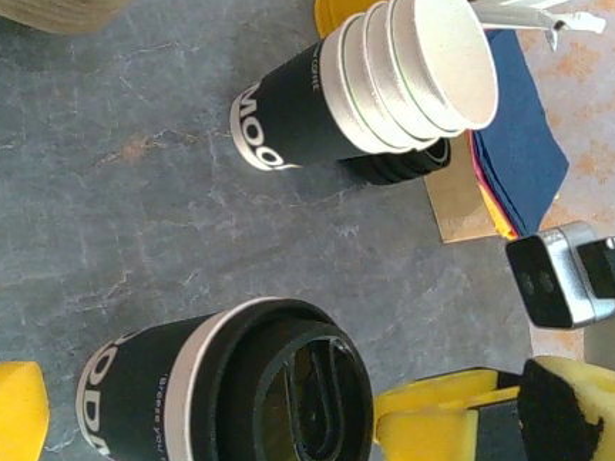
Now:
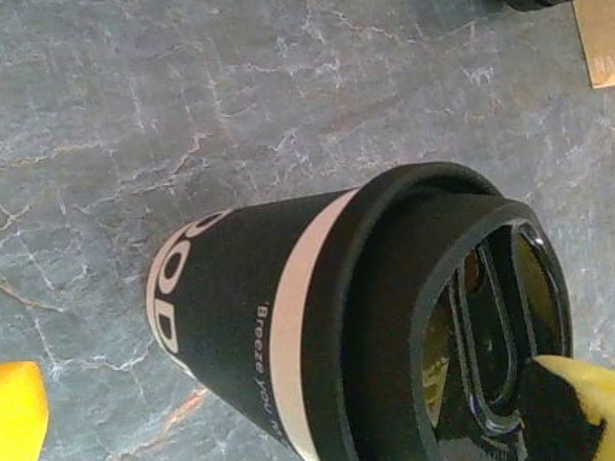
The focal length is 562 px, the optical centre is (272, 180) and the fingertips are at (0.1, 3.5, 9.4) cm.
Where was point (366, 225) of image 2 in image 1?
[235, 337]
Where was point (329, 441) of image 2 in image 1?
out of view
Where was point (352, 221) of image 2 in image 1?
[225, 334]
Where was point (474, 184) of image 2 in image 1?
[315, 314]
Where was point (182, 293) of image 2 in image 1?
[107, 384]
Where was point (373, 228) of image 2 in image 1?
[240, 339]
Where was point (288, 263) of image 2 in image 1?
[177, 359]
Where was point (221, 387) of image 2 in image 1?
[129, 460]
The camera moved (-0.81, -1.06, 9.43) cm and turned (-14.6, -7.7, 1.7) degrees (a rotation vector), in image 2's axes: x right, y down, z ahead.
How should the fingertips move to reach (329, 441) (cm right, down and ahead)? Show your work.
Same point in image 1: out of view, so can't triangulate
Estimated depth: about 11.3 cm
Right of the camera = (x - centre x) * depth / focal length = (329 - 272) * 11.3 / 562 = 1.1 cm
Down from the camera = (y - centre y) * depth / focal length = (441 - 180) * 11.3 / 562 = 5.2 cm
Offset = (right, down, depth) - fingertips = (1.1, 5.2, 11.3) - (0.1, 3.5, 9.4) = (1.0, 1.7, 1.9) cm
Would closing now pinch that exact spot? no
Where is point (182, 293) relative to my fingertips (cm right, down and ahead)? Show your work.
Same point in image 1: (107, 384)
Lens distortion: small
Without the rotation = (107, 384) rotated by (14.6, 7.7, -1.7) degrees = (197, 232)
Parallax in y = 232 - 293 = -61 px
Pixels from centre = 232 - 180 = 52 px
Depth = (focal length * move down - pixels from centre * move ahead) / parallax = (562 * (-1.06) - 52 * 9.43) / (-61) = (-595.72 - 490.36) / (-61) = -1086.08 / (-61) = 17.8 cm
Right of the camera = (x - centre x) * depth / focal length = (182 - 272) * 17.8 / 562 = -2.9 cm
Down from the camera = (y - centre y) * depth / focal length = (293 - 180) * 17.8 / 562 = 3.6 cm
Offset = (right, down, depth) - fingertips = (-2.9, 3.6, 17.8) - (0.1, 3.5, 9.4) = (-3.0, 0.1, 8.4) cm
Would closing now pinch that exact spot? no
